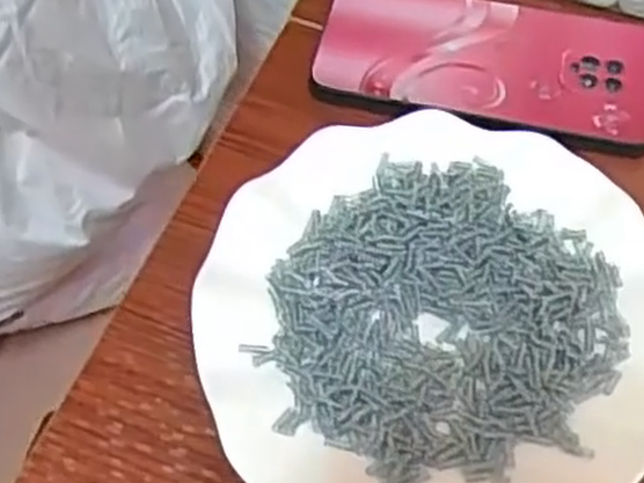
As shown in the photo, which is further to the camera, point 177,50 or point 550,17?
point 177,50

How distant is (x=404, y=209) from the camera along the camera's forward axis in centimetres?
37.9

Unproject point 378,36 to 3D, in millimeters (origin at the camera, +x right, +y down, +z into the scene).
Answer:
(28, -101, 444)

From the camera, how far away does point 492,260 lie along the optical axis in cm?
37.2

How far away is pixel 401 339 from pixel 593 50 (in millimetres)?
183

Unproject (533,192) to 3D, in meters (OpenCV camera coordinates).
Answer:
(0.091, -0.021, 0.387)

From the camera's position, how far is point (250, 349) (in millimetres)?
352

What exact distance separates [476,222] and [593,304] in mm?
58

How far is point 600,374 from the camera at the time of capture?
1.136ft

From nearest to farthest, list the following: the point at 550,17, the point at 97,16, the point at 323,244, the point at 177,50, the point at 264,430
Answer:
the point at 264,430 < the point at 323,244 < the point at 550,17 < the point at 97,16 < the point at 177,50

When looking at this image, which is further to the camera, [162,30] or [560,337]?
[162,30]

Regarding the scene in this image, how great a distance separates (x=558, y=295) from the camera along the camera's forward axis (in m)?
0.363

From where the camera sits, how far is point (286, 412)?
33.7 centimetres

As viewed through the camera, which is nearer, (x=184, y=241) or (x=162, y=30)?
(x=184, y=241)

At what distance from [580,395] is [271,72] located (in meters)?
0.214

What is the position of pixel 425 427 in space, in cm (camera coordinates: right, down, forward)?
(3.9, 7.0, 33.8)

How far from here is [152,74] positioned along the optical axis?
0.693 m

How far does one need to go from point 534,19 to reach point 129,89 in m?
0.360

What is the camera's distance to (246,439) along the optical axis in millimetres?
325

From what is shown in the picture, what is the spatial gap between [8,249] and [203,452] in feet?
1.364

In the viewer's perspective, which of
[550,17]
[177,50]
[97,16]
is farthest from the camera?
[177,50]

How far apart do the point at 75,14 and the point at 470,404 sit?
1.418ft

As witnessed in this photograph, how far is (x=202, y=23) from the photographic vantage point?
28.99 inches
